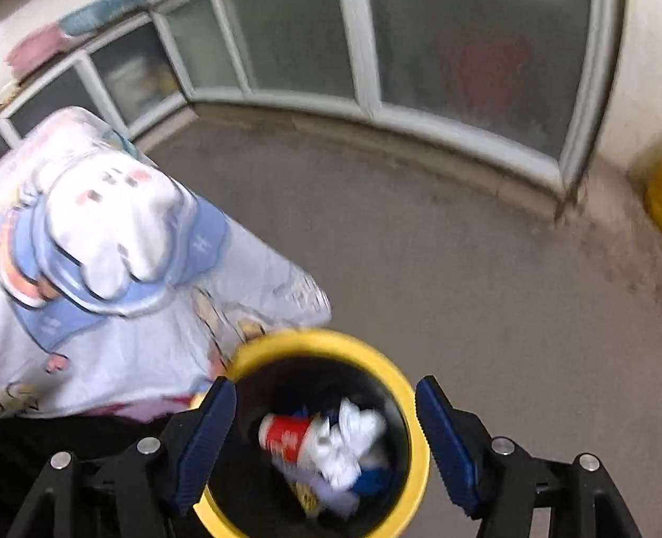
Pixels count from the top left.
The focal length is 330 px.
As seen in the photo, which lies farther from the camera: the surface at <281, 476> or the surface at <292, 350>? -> the surface at <281, 476>
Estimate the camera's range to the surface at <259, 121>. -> 50.6 in
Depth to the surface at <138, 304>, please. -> 9.6 in
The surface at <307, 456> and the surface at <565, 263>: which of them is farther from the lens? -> the surface at <565, 263>
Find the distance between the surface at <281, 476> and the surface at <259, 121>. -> 51.5 in
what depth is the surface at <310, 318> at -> 19.5 in
